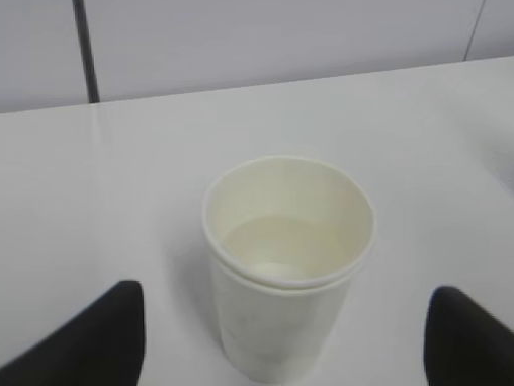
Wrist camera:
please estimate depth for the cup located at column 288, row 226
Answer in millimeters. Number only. 251
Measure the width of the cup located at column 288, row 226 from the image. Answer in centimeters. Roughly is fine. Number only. 6
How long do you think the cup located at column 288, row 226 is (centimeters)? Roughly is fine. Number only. 10
